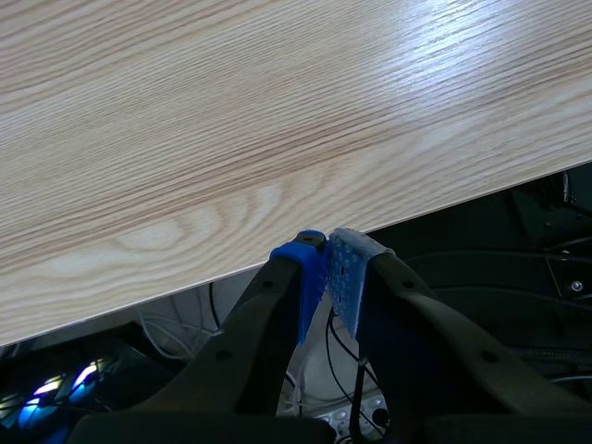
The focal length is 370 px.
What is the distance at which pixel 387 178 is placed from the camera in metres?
0.164

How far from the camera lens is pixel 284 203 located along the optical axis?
170 mm

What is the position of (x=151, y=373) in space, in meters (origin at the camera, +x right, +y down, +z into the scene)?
(-0.346, 0.339, 0.852)

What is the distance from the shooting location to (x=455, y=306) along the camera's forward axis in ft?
1.223

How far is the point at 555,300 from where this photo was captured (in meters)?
0.350

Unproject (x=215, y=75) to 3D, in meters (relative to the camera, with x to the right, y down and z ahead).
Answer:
(-0.041, -0.077, 0.180)

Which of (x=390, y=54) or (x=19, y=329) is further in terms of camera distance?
(x=19, y=329)

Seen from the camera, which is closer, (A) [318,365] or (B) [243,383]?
(B) [243,383]

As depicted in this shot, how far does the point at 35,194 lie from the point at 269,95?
0.135 m

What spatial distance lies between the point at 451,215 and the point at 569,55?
0.235 m

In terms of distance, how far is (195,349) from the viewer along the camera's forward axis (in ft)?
3.151

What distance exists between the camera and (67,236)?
0.187 metres

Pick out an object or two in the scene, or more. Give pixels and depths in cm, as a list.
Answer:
- table [185, 138]: 18.0 cm

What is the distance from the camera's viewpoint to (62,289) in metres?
0.185

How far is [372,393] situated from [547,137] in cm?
84.4

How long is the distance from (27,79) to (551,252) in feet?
1.446

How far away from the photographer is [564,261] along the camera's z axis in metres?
0.350
